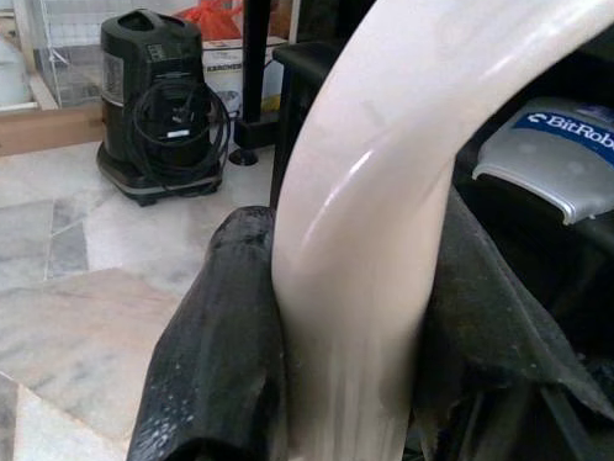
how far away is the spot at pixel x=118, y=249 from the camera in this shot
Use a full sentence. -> The spot at pixel x=118, y=249 sits 109.1 cm from the camera.
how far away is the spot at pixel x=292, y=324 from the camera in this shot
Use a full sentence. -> The spot at pixel x=292, y=324 sits 6.5 cm from the camera.
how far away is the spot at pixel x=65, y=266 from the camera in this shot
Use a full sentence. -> The spot at pixel x=65, y=266 sits 102.7 cm from the camera.
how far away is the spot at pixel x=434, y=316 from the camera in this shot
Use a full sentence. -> The spot at pixel x=434, y=316 sits 6.5 cm from the camera.
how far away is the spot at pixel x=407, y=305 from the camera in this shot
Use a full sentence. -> The spot at pixel x=407, y=305 sits 6.3 cm from the camera.
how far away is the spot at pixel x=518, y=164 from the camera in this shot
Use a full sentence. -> The spot at pixel x=518, y=164 sits 63.6 cm from the camera.
